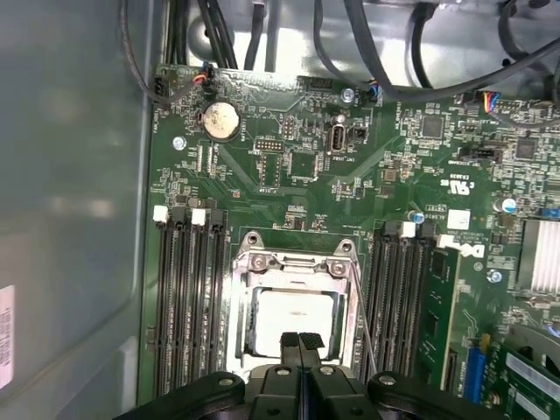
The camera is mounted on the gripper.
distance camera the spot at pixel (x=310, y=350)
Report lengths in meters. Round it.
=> approx. 0.14 m
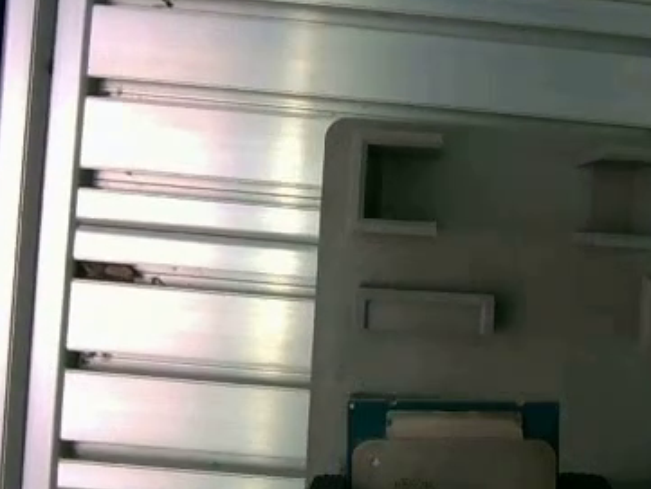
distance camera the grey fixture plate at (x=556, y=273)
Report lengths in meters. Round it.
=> approx. 0.30 m
